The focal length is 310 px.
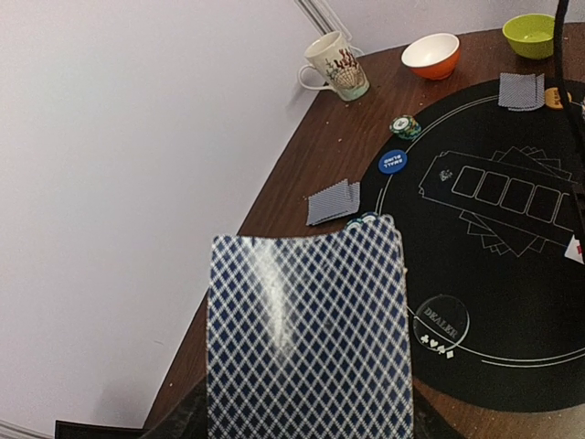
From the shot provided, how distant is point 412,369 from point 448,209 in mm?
199

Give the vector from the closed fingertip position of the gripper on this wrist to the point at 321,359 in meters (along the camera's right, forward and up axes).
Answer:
(0.004, -0.018, 0.018)

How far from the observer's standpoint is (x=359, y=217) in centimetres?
44.5

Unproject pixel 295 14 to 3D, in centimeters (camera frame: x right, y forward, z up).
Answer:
(-1.5, 68.1, 56.9)

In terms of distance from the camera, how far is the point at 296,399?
2.82 inches

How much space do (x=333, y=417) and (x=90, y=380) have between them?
24.31 inches

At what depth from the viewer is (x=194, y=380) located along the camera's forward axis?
48.3 centimetres

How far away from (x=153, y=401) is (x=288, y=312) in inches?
25.61

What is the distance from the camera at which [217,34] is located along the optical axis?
21.88 inches

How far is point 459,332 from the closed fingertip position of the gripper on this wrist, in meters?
0.25

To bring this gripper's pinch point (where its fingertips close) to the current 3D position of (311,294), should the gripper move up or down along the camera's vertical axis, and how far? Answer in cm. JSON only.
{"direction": "up", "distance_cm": 3.4}

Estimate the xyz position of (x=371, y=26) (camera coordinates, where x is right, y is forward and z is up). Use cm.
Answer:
(18.5, 67.8, 53.2)

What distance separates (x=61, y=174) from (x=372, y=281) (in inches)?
21.32

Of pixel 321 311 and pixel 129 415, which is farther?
pixel 129 415

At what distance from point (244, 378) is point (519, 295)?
0.983 ft

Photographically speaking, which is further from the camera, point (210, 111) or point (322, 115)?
point (322, 115)

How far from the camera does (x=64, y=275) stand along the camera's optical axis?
0.42 m

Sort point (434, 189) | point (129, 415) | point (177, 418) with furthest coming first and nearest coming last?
point (129, 415) > point (434, 189) > point (177, 418)

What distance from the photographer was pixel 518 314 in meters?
0.25

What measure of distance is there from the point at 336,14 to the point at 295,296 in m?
0.87

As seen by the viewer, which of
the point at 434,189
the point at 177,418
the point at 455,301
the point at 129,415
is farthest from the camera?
the point at 129,415

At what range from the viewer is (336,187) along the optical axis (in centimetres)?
50.2

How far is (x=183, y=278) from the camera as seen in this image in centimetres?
57.4

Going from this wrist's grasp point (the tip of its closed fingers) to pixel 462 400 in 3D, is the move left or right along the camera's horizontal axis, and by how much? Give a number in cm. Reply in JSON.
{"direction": "right", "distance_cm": 15.6}

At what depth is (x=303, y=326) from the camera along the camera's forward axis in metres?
0.08

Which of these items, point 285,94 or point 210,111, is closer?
point 210,111

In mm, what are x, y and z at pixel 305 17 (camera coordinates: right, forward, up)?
(12, 704, 574)
